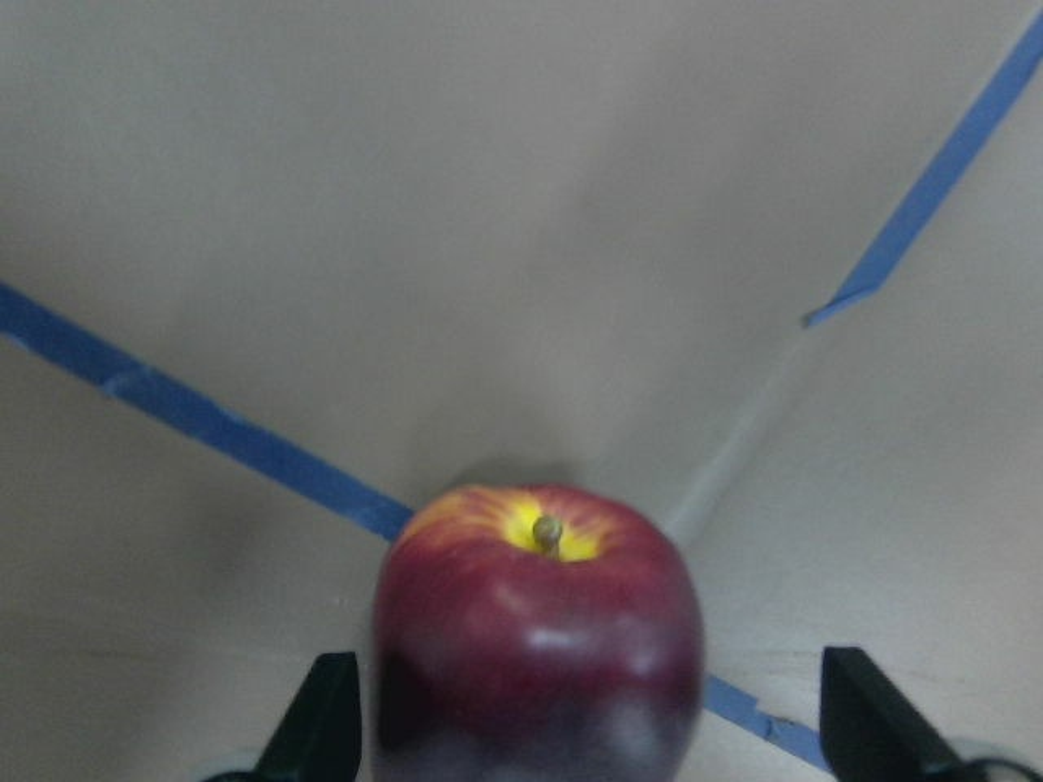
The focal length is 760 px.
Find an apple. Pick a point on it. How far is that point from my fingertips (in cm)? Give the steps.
Where the fingertips would meet: pixel (584, 664), depth ~ 16.0 cm
Apple: pixel (538, 623), depth ~ 17.0 cm
Forward = object depth - fingertip depth = 17.0 - 16.0 = 1.0 cm
Right of the fingertips ~ -1.0 cm
Down from the fingertips ~ -0.6 cm
Total distance = sqrt(forward**2 + right**2 + down**2) = sqrt(1.0**2 + (-1.0)**2 + (-0.6)**2) = 1.5 cm
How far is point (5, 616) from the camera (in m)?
0.202
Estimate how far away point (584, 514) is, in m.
0.204
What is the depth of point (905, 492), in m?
0.247
